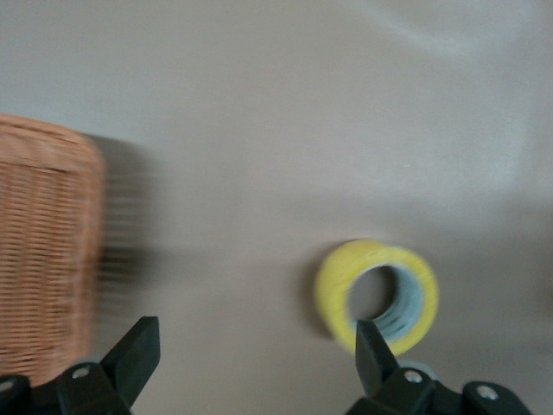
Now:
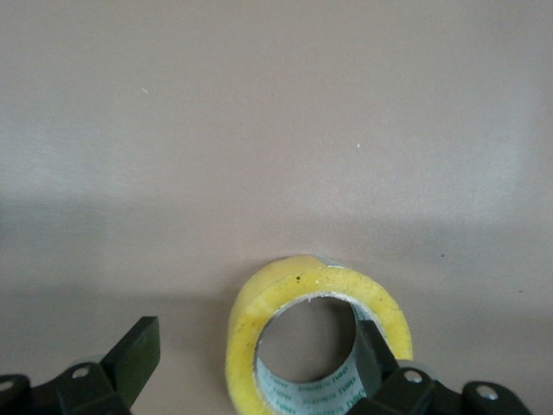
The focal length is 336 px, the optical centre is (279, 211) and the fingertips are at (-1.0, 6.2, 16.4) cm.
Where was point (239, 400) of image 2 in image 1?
[335, 326]
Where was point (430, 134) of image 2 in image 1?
[454, 158]
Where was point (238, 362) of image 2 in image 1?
[334, 304]
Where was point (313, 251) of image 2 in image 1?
[371, 235]
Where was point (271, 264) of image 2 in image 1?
[347, 244]
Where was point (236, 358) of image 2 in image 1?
[332, 302]
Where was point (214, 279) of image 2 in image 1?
[310, 251]
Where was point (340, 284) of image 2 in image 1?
[396, 258]
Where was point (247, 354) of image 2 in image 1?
[339, 300]
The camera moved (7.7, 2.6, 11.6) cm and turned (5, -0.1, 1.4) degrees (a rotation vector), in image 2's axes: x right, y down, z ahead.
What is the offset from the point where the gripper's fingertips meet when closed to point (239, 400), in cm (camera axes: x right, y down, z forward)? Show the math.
Same point in image 1: (335, 326)
Lens distortion: small
Corrected for the turn = (335, 326) rotated by (-5, 0.1, -1.4) degrees = (341, 358)
Parallax in x = 341 − 239 = 102 px
Pixels from centre = 341 − 279 = 62 px
Depth = (focal length × move right − pixels from centre × move ahead) ÷ parallax = (336 × 7.7 − 62 × 11.6) ÷ 102 = (2587.2 − 719.2) ÷ 102 = 1868 ÷ 102 = 18.3 cm
Right of the camera = (x − centre x) × depth ÷ focal length = (239 − 279) × 18.3 ÷ 336 = -2.2 cm
Down from the camera = (y − centre y) × depth ÷ focal length = (400 − 211) × 18.3 ÷ 336 = 10.3 cm
From the fingertips = (right, down, depth) − fingertips = (-2.2, 10.3, 18.3) − (-1.0, 6.2, 16.4) = (-1.2, 4.1, 1.9) cm
Between the fingers? no
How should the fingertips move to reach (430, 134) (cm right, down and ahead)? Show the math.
Same point in image 1: (454, 158)
Lens distortion: small
Corrected for the turn = (454, 158) rotated by (-5, 0.1, -1.4) degrees = (452, 183)
Parallax in y = 183 − 134 = 49 px
Pixels from centre = 183 − 211 = -28 px
Depth = (focal length × move down − pixels from centre × move ahead) ÷ parallax = (336 × 2.6 − (-28) × 11.6) ÷ 49 = (873.6 − (-324.8)) ÷ 49 = 1198.4 ÷ 49 = 24.5 cm
Right of the camera = (x − centre x) × depth ÷ focal length = (430 − 279) × 24.5 ÷ 336 = 11.0 cm
Down from the camera = (y − centre y) × depth ÷ focal length = (134 − 211) × 24.5 ÷ 336 = -5.6 cm
From the fingertips = (right, down, depth) − fingertips = (11.0, -5.6, 24.5) − (-1.0, 6.2, 16.4) = (12.0, -11.8, 8.1) cm
Between the fingers? no
